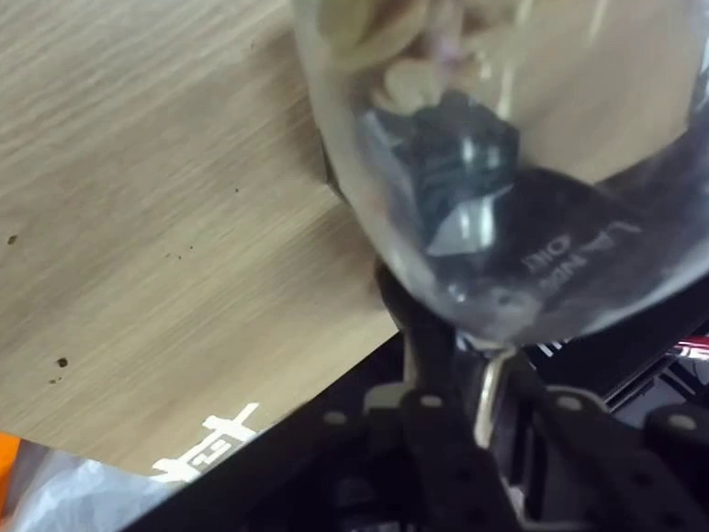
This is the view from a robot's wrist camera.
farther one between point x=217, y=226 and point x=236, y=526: point x=217, y=226
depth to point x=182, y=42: 24.8cm
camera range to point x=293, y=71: 29.1cm
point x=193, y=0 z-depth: 23.9cm
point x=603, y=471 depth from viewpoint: 9.8cm
